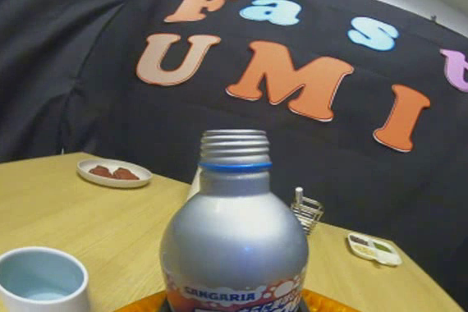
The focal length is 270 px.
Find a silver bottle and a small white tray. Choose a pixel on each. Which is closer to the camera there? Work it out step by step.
Silver bottle: at (234, 246), depth ≈ 9.4 cm
Small white tray: at (373, 249), depth ≈ 66.1 cm
Compare the depths: 9.4 < 66.1
Closer: silver bottle
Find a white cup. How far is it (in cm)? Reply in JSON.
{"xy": [39, 289], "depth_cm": 17.0}
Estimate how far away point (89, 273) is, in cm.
29.4
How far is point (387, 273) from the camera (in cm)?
54.2
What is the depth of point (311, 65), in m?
0.773
